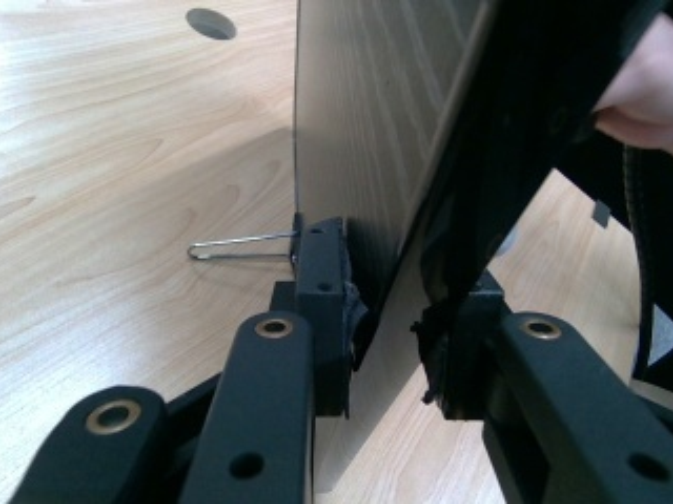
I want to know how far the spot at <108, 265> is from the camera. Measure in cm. Approximately 26.8 centimeters
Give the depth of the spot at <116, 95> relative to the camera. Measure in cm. Approximately 34.3 centimeters
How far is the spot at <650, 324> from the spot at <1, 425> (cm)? Approximately 51.8 centimeters
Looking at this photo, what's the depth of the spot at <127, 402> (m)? Approximately 0.064 meters
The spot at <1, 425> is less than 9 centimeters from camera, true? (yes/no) No
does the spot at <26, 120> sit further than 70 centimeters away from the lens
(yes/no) No
